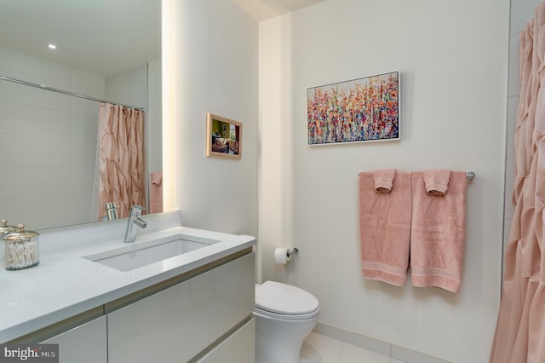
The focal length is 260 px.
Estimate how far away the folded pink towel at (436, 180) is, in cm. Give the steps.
Opposite edges: (422, 177), (450, 177)
Physical size: about 16.0 cm
Size in the image = 450 - 422 = 28 px
Depth = focal length * physical size / size in the image = 260 * 16.0 / 28 = 148.6 cm
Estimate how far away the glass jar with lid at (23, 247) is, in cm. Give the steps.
Opposite edges: (20, 224), (20, 270)
Physical size: about 14.1 cm
Size in the image = 270 - 224 = 46 px
Depth = focal length * physical size / size in the image = 260 * 14.1 / 46 = 79.7 cm
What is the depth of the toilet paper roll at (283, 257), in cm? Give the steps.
Opposite edges: (273, 256), (291, 256)
Physical size: about 13.7 cm
Size in the image = 291 - 273 = 18 px
Depth = focal length * physical size / size in the image = 260 * 13.7 / 18 = 197.9 cm
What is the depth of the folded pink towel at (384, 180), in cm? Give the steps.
Opposite edges: (384, 169), (384, 191)
Physical size: about 14.4 cm
Size in the image = 191 - 169 = 22 px
Depth = focal length * physical size / size in the image = 260 * 14.4 / 22 = 170.2 cm
